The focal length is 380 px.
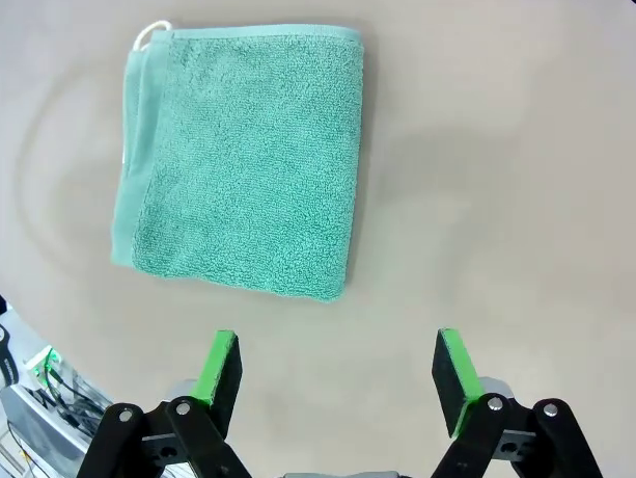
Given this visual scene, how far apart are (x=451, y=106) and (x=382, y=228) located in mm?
91

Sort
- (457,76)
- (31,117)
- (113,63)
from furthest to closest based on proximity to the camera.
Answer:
(31,117)
(113,63)
(457,76)

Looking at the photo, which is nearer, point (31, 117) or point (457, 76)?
point (457, 76)

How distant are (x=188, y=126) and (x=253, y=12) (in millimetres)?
91

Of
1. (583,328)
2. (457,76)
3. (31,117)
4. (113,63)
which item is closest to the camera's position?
(457,76)

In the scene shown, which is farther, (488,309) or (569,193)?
(488,309)

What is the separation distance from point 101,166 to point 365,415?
0.319 meters

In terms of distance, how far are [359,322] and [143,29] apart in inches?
11.32

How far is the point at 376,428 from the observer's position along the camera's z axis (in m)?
0.300

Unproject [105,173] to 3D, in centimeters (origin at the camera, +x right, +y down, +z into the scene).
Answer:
(-18.9, -5.9, 29.5)

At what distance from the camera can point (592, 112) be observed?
18.7 centimetres

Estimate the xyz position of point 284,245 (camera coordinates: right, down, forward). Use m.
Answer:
(-0.022, 0.004, 0.245)

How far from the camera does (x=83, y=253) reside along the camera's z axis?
33.2cm

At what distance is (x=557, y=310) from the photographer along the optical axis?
9.04 inches

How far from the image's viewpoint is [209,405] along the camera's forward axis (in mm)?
99

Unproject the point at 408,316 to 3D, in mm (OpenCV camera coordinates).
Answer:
(65, 55, 261)

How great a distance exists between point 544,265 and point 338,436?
0.756ft

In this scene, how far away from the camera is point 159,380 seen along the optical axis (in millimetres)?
355

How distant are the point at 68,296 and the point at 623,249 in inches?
20.76

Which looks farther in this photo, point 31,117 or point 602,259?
point 31,117

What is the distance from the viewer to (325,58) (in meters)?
0.200

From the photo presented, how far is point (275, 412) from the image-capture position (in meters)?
0.323

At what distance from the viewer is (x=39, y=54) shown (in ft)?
0.921
